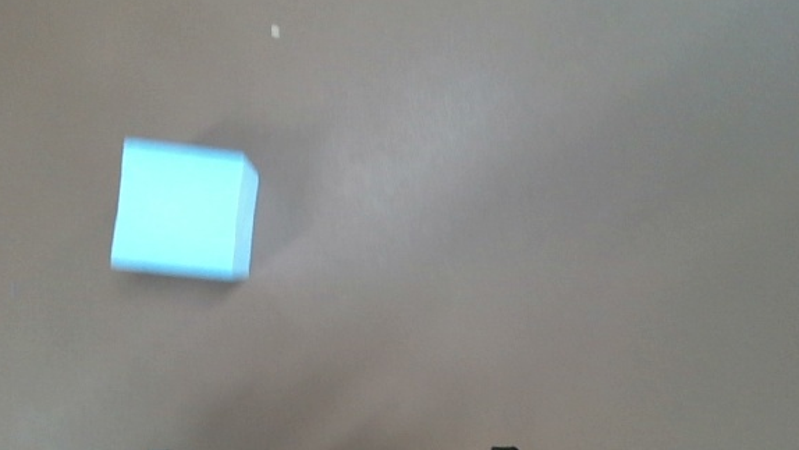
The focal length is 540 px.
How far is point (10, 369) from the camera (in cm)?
32.0
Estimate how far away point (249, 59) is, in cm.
32.9
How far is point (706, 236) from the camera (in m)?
0.34
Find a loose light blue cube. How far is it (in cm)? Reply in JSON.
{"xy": [183, 209], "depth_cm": 26.8}
